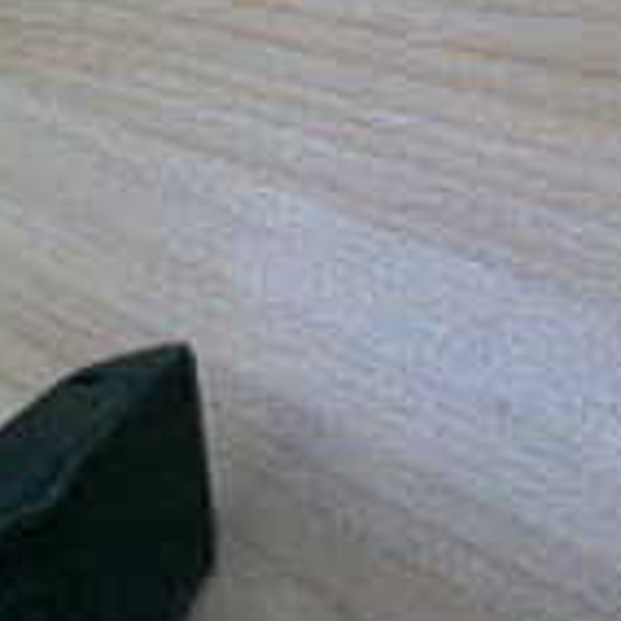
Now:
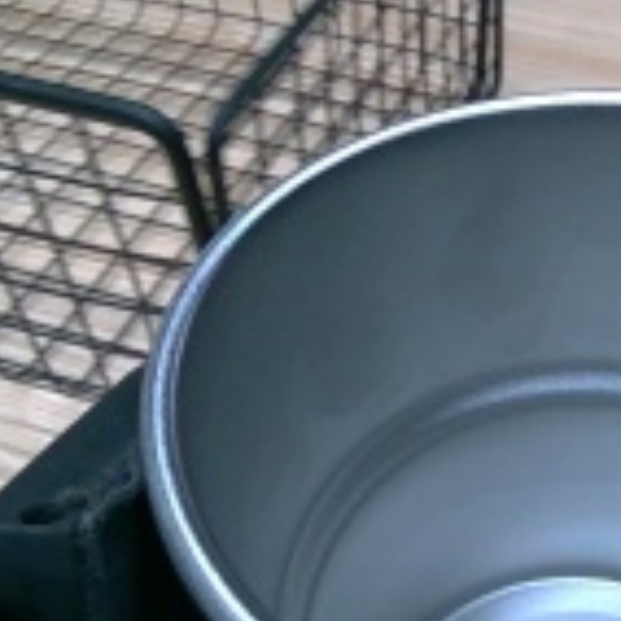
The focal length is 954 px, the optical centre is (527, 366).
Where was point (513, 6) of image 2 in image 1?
out of view
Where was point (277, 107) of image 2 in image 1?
out of view
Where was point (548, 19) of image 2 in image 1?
out of view
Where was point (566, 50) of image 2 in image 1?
out of view
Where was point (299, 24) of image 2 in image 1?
out of view
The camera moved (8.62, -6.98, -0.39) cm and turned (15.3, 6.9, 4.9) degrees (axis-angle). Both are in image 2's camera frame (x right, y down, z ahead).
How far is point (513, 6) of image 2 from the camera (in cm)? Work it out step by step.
Match in image 1: out of view, so can't triangulate
Depth by eye ≈ 31.2 cm
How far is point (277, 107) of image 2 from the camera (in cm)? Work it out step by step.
Match in image 1: out of view, so can't triangulate
Depth by eye ≈ 26.6 cm
